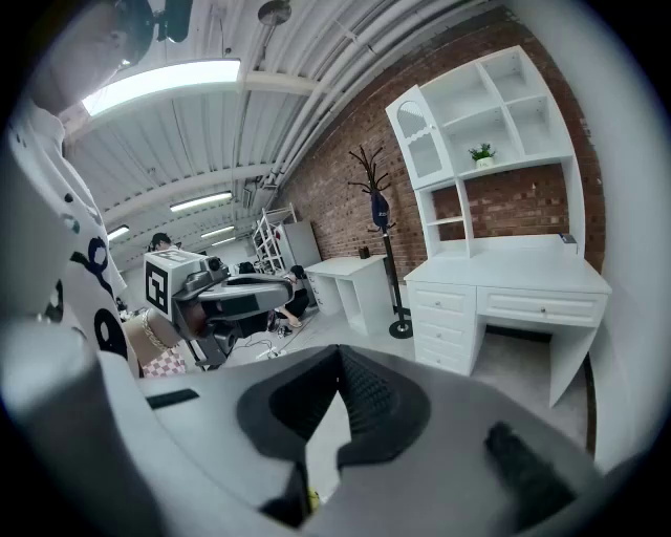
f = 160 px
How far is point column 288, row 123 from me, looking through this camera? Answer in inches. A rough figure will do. 71in
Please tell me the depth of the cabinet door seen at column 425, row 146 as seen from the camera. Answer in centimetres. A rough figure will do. 79cm
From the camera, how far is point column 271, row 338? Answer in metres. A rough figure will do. 2.10m
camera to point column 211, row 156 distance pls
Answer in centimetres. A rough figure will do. 180cm
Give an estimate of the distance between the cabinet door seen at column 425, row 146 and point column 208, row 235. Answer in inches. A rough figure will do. 226in
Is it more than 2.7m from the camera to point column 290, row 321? nope
